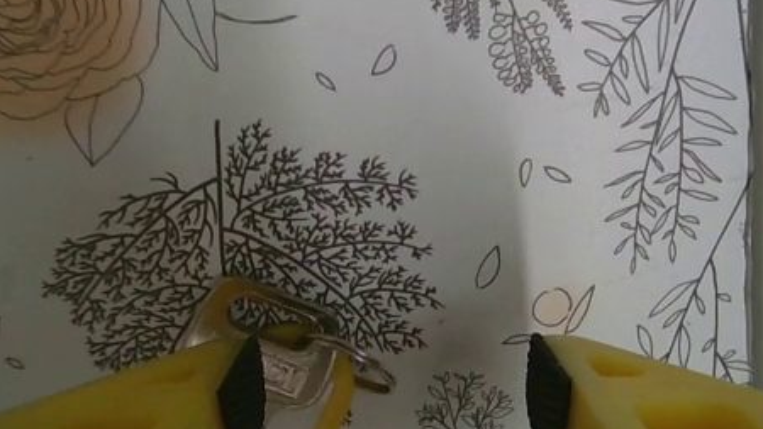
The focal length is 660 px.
Question: Given the gripper's current pointing direction, how far ahead of the fingertips is the yellow-tagged key seen at (289, 367)?
Answer: 1.4cm

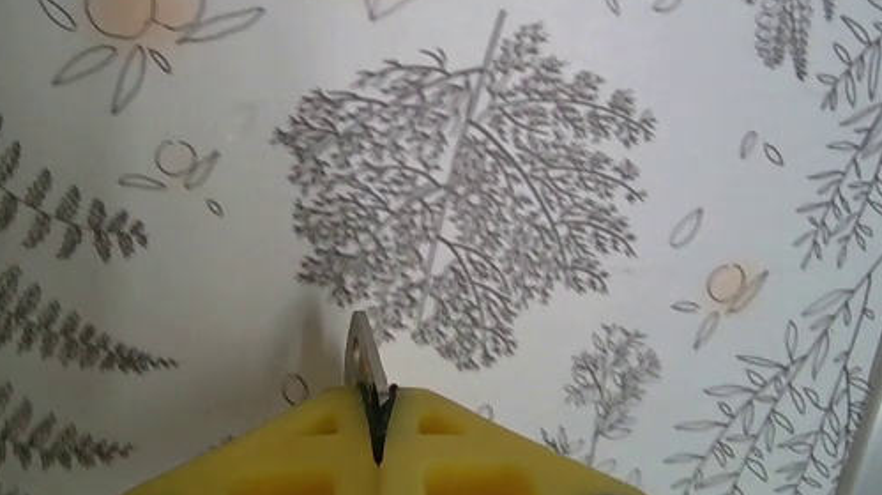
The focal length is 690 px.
Question: Given the gripper's current pointing direction, how far ahead of the fingertips is the key seen at (361, 356)?
Answer: 1.8cm

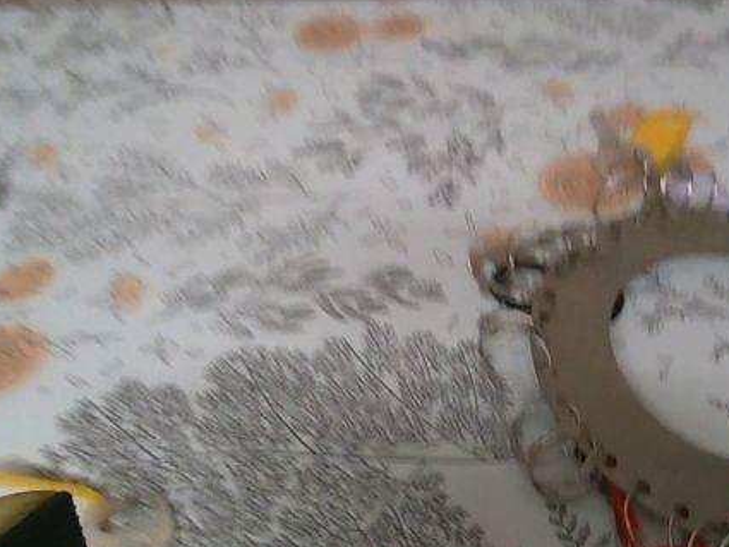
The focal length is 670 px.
Question: Given the gripper's current pointing direction, how far ahead of the fingertips is the loose key?
Answer: 7.4cm

